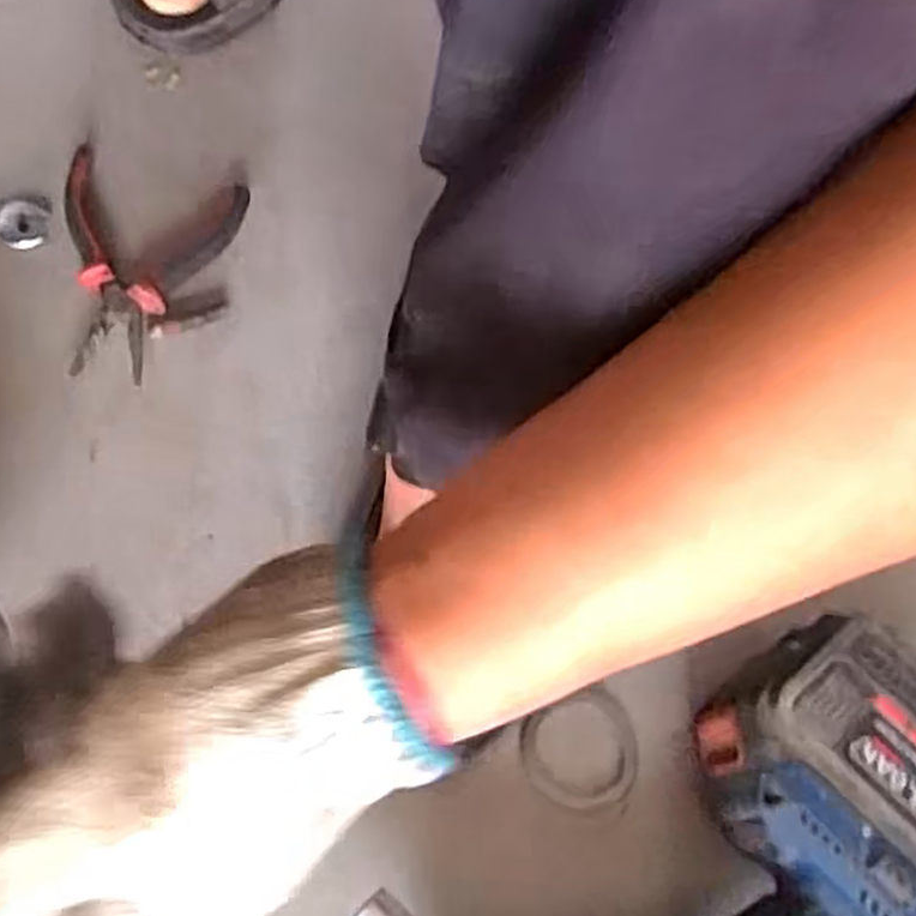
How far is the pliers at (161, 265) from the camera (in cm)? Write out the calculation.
Edges: (79, 143), (79, 372)
Physical span across the line of sight: about 13.1 cm
Span in pixels = 372 - 143 = 229 px
Focal length: about 930 px
Depth = focal length * physical span / span in pixels = 930 * 13.1 / 229 = 53.2 cm
